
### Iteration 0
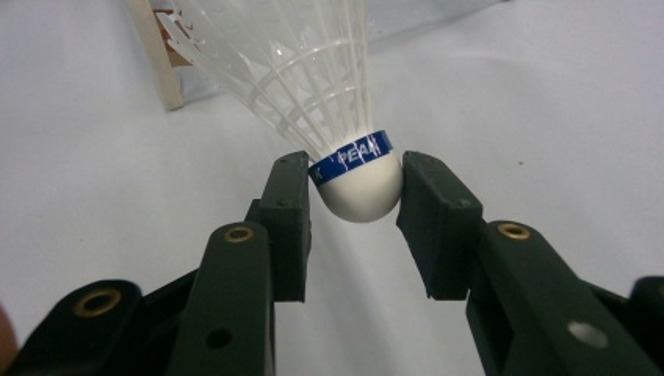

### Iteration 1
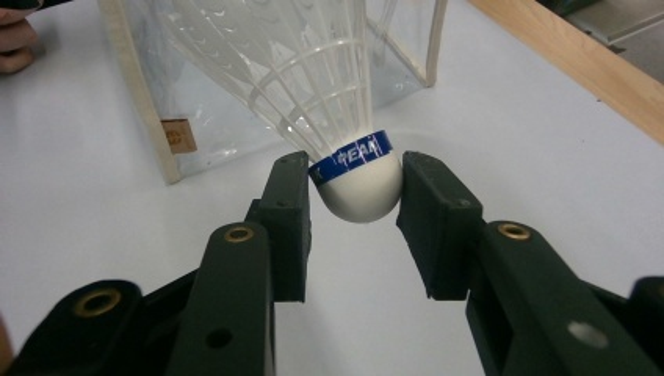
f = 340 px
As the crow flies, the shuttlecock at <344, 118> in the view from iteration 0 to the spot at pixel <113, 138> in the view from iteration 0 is 16.8 cm.
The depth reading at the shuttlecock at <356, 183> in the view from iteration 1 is 9.9 cm.
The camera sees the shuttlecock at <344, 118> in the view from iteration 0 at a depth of 9.9 cm.
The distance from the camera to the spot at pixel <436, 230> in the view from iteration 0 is 8.1 cm.
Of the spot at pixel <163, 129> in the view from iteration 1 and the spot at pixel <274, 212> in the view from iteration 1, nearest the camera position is the spot at pixel <274, 212> in the view from iteration 1.
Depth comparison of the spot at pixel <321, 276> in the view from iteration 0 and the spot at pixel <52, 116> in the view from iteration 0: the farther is the spot at pixel <52, 116> in the view from iteration 0.
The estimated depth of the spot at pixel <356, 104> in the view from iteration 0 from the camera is 10.0 cm.
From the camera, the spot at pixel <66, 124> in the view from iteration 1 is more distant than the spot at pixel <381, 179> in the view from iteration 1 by 20.1 cm.
